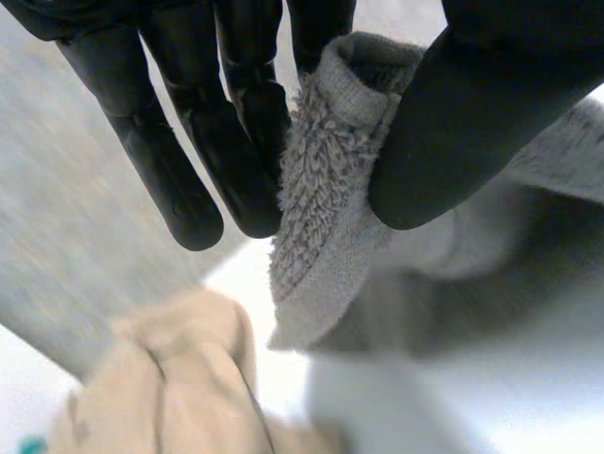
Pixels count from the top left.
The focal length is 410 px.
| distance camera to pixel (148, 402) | 0.331 m |
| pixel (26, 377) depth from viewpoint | 0.552 m |
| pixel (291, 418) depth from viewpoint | 0.329 m |
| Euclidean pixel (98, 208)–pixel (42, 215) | 0.076 m |
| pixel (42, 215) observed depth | 0.597 m |
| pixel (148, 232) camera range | 0.654 m |
